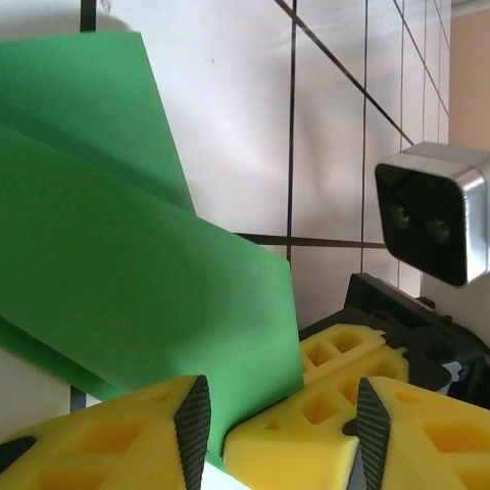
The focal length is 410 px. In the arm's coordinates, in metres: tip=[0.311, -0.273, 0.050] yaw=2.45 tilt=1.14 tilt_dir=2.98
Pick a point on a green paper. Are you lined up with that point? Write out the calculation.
Green paper: pixel (144, 293)
Where the gripper would land if lowered straight down: (199, 378)
Offset right in the picture ~ -0.017 m
Offset up in the picture ~ 0.024 m
Picture right, in the arm's axes = (cos(yaw), sin(yaw)) = (cos(2.45), sin(2.45)) = (-0.770, 0.638)
Picture up, in the arm's axes = (-sin(yaw), cos(yaw)) = (-0.638, -0.770)
Move = offset right * picture right + offset up * picture up = -0.017 * (-0.770, 0.638) + 0.024 * (-0.638, -0.770) = (-0.002, -0.029) m
New position = tip + move = (0.311, -0.273) + (-0.002, -0.029) = (0.309, -0.302) m
Length of the move = sqrt((-0.002)**2 + (-0.029)**2) = 0.029 m
Lined up (within 0.02 m)? 0.029 >= 0.02, so no
